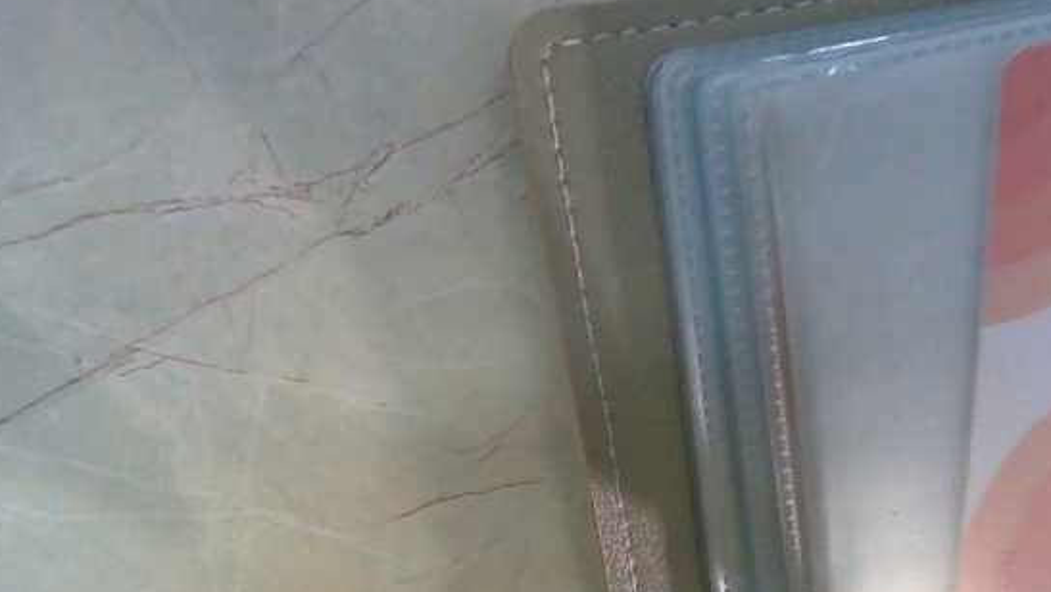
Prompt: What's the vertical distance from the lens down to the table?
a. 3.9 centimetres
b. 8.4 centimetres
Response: b

